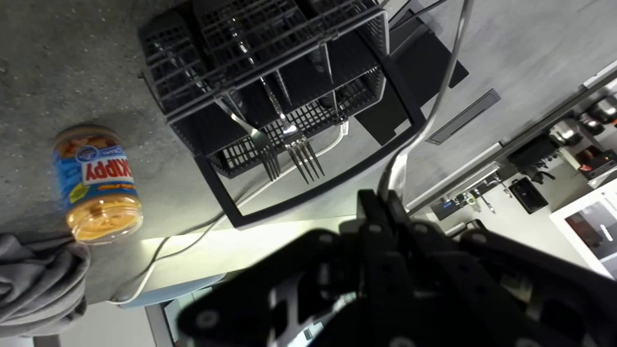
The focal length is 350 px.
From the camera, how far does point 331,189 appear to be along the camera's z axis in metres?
0.334

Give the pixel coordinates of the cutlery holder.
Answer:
(288, 59)

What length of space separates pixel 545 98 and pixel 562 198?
7.261 feet

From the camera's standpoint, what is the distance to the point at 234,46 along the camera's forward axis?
321 millimetres

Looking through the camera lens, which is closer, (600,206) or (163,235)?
(163,235)

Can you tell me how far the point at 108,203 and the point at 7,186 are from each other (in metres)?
0.173

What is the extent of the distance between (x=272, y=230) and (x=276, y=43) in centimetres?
88.1

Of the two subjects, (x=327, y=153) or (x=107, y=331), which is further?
(x=107, y=331)

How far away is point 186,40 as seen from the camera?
0.328 metres

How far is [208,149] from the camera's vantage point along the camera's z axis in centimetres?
37.0

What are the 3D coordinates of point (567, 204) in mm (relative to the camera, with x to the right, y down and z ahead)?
(2222, 265, 3072)

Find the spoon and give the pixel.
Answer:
(397, 176)

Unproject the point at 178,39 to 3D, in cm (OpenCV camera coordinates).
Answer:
(-12.6, -12.8, 33.6)

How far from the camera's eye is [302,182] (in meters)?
0.890

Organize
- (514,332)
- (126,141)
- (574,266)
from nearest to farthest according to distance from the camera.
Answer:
1. (514,332)
2. (574,266)
3. (126,141)

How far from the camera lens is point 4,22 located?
0.949 ft

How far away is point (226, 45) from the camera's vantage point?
31.7cm

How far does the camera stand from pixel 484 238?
11.9 cm

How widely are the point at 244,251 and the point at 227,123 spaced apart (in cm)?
89.3
